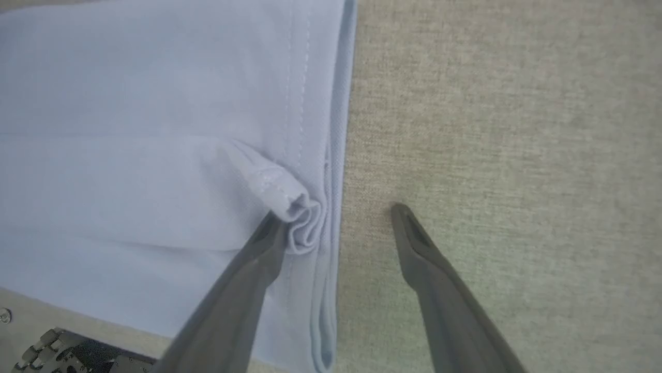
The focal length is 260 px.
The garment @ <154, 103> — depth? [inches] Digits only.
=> 4.4
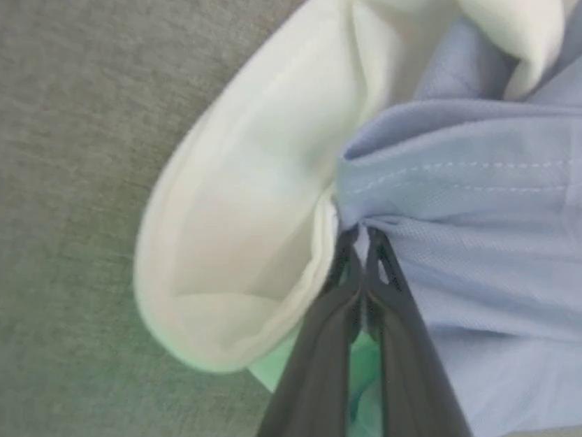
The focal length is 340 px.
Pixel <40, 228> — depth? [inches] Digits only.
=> 3.5
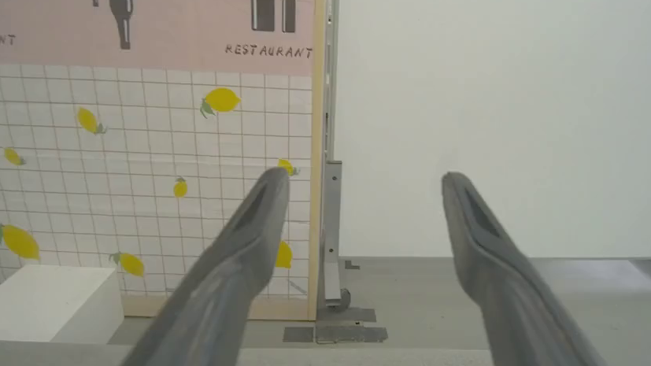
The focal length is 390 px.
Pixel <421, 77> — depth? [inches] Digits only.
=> 38.0
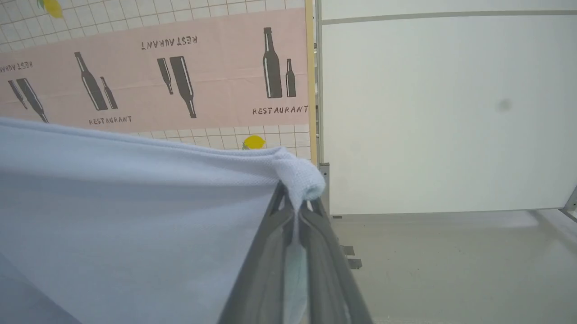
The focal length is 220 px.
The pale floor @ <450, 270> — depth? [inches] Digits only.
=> 33.2
